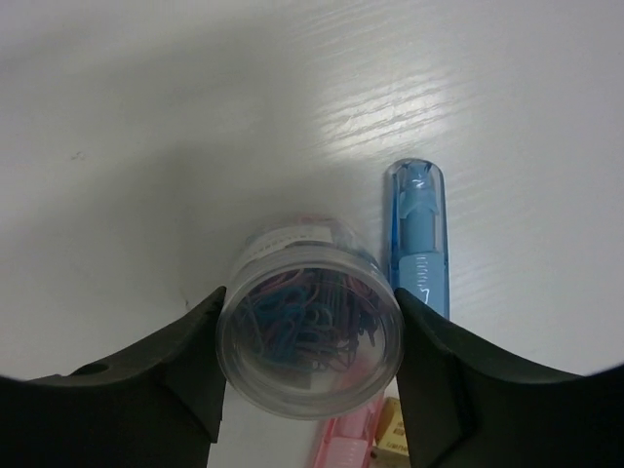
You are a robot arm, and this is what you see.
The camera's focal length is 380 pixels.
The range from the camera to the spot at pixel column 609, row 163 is 0.164 metres.
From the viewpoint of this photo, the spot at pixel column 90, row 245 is 0.155 metres away.
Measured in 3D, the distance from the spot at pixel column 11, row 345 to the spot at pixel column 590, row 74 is 0.267 metres.
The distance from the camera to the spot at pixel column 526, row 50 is 0.148 metres.
